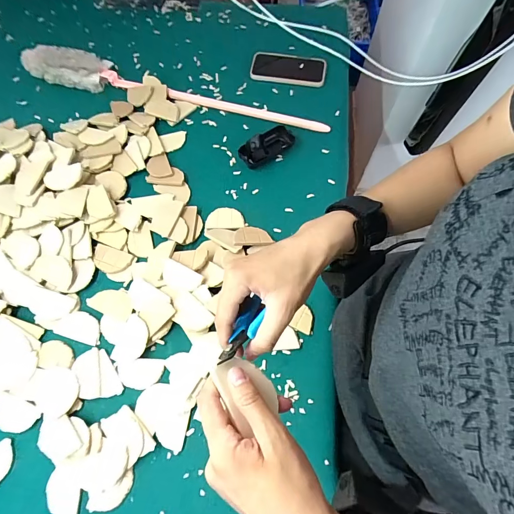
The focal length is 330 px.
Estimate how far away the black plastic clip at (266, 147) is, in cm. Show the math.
Edges: (243, 161), (290, 130)
Real size ≈ 10.8 cm
Size in pixels = √((290 − 243)² + (161 − 130)²) = 56 px
Distance = focal length × real size / size in pixels = 330 × 10.8 / 56 = 63.6 cm
